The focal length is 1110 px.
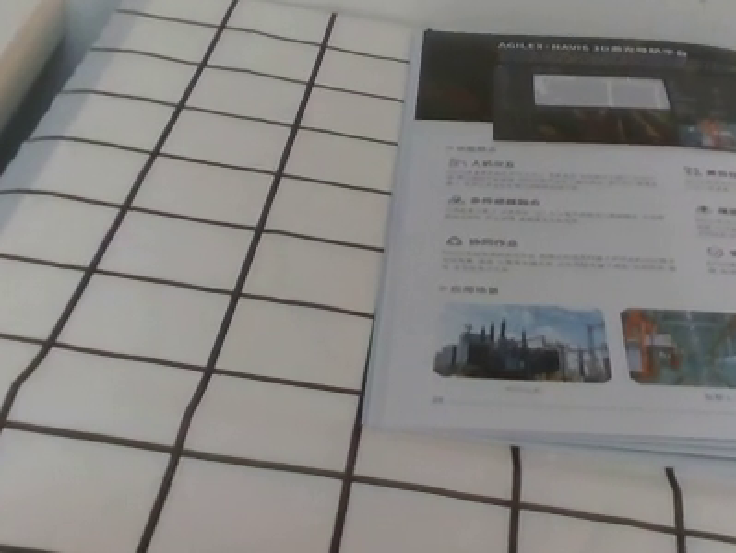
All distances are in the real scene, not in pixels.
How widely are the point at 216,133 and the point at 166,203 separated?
0.057 metres

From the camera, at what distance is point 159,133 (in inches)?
18.48

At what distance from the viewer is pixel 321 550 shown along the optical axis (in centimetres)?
30.2

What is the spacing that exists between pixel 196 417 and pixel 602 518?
0.125 m

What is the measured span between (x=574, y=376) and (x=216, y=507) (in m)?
0.124

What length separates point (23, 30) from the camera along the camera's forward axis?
53.6cm

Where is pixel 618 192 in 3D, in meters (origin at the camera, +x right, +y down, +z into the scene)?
(0.102, -0.034, 0.449)

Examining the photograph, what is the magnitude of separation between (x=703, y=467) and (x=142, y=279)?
0.649 feet

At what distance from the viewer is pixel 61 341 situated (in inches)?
14.15

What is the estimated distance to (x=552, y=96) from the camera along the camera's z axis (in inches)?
20.39

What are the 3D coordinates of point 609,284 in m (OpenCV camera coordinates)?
(0.088, 0.003, 0.400)

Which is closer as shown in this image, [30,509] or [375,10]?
[30,509]

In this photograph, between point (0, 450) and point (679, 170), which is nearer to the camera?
point (0, 450)

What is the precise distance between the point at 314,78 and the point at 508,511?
10.55 inches

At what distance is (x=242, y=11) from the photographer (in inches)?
22.43

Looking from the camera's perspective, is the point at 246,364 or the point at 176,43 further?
the point at 176,43

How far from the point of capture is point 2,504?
305 millimetres

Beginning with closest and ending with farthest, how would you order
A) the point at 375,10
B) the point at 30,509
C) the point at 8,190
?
the point at 30,509 < the point at 8,190 < the point at 375,10

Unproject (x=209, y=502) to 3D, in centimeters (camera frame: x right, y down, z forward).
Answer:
(-4.4, 6.3, 31.2)

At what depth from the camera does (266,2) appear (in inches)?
22.92

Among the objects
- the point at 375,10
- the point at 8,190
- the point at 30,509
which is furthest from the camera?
the point at 375,10

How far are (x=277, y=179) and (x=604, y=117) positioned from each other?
6.06 inches

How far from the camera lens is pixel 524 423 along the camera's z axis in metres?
0.343
